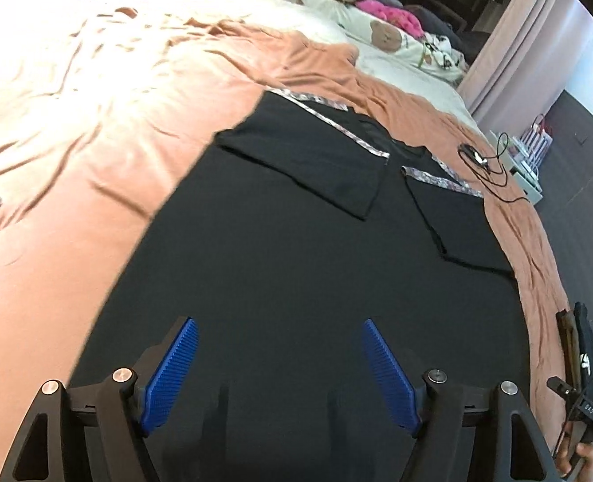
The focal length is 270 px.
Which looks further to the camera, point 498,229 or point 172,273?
point 498,229

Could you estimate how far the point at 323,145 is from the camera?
1.310ft

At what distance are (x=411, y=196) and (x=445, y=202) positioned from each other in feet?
0.29

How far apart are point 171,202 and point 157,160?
91 mm

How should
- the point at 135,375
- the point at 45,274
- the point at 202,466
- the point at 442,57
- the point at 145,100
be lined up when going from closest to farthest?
the point at 135,375, the point at 202,466, the point at 45,274, the point at 145,100, the point at 442,57

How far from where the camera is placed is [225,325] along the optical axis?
19.8 cm

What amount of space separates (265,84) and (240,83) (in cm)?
4.8

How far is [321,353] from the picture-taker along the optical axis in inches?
8.34

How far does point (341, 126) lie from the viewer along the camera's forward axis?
0.45 meters

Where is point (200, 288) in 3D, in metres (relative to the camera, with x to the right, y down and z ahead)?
(-0.077, 0.038, 0.208)

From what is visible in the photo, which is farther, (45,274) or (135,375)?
(45,274)

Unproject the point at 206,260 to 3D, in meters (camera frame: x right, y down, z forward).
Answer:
(-0.077, 0.017, 0.224)

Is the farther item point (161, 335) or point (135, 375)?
point (161, 335)

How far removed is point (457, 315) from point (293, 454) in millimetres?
252

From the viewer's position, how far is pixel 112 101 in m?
0.33

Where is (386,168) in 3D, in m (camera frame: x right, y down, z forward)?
(0.154, -0.121, 0.434)

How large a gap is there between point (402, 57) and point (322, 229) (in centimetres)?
146.0

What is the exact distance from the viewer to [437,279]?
317mm

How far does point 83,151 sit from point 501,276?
0.68 meters

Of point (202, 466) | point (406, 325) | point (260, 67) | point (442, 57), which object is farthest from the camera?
point (442, 57)

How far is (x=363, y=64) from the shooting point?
0.80 metres

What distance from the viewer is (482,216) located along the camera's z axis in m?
0.47

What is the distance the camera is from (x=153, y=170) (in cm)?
28.3
